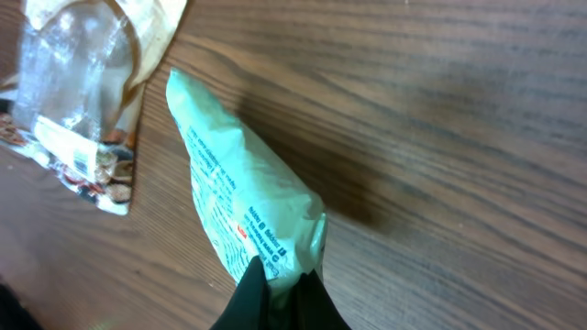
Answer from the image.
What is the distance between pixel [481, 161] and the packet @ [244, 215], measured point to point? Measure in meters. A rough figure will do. Somewhere around 0.11 m.
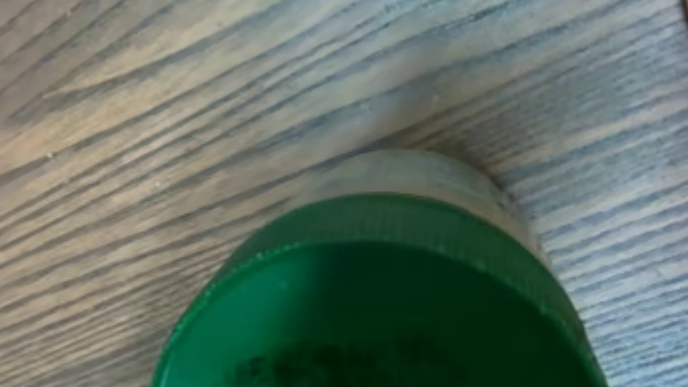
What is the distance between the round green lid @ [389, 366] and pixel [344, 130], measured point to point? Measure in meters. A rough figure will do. Somewhere around 0.09 m.
